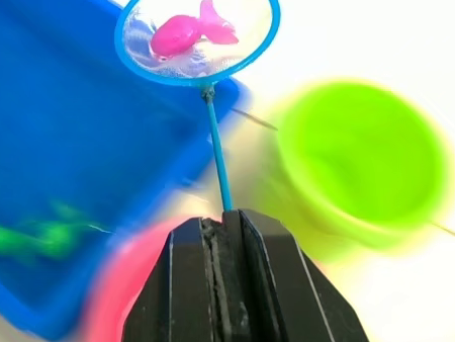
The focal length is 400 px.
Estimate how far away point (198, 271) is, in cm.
6.6
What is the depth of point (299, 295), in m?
0.063
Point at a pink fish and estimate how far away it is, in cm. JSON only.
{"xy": [180, 31], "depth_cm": 17.7}
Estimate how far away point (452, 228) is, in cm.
30.7
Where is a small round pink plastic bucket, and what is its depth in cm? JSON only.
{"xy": [123, 275], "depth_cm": 21.0}
